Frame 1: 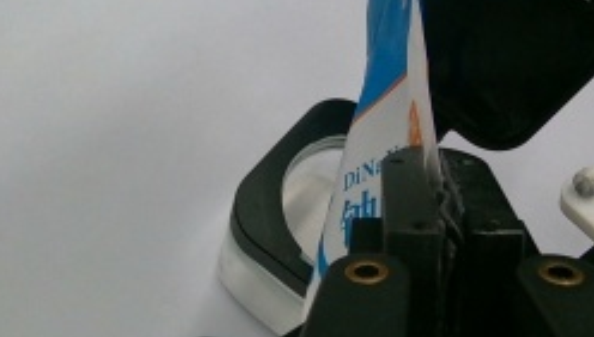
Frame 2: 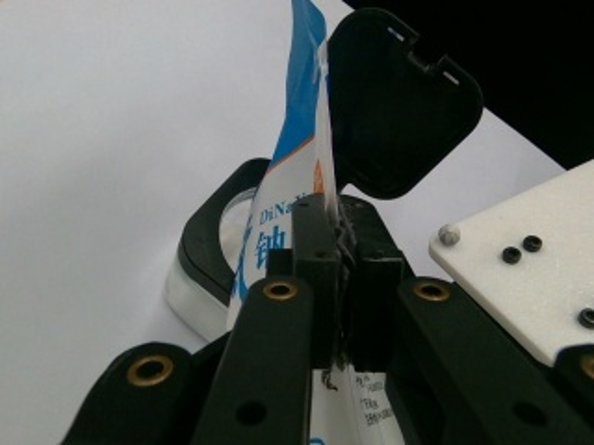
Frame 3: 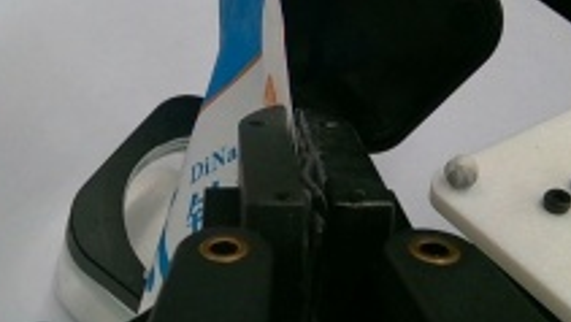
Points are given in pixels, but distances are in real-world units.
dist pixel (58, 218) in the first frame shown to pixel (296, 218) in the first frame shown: 10.6 centimetres
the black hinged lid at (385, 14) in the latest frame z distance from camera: 18.2 centimetres
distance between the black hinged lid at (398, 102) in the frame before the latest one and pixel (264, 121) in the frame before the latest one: 17.1 centimetres
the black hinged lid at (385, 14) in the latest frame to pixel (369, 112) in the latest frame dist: 3.5 centimetres
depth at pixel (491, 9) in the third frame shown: 17.0 centimetres
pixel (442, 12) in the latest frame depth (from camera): 17.4 centimetres
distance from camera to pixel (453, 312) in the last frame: 6.5 centimetres
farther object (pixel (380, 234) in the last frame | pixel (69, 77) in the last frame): pixel (69, 77) in the last frame
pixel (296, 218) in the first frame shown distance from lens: 26.7 centimetres
